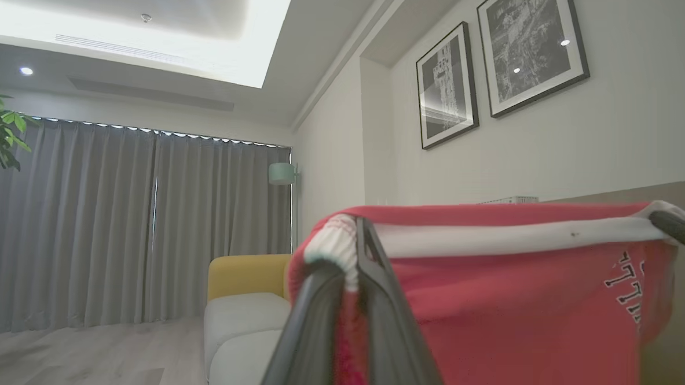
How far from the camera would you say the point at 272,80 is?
2.87 metres

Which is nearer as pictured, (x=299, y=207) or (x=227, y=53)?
(x=227, y=53)

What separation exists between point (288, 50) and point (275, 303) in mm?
2039

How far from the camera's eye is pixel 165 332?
2461 millimetres

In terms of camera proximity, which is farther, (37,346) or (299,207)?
(299,207)

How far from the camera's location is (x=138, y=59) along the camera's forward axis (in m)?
2.55

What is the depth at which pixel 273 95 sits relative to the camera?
10.304ft

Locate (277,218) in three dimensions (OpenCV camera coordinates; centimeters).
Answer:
(-82.8, 33.3, 363.4)

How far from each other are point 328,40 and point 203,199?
2.23 metres

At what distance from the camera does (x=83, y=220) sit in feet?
9.22

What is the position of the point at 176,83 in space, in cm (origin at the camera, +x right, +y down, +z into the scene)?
(-165.6, -109.5, 288.1)

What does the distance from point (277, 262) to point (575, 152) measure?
2.34m

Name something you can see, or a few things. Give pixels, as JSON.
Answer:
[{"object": "garment", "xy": [498, 307]}]

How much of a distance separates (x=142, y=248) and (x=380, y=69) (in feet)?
9.73

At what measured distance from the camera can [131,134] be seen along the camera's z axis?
314.4 cm

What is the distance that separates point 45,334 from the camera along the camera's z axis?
2.31m

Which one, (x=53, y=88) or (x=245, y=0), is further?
(x=53, y=88)

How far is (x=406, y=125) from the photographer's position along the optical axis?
201.7 centimetres
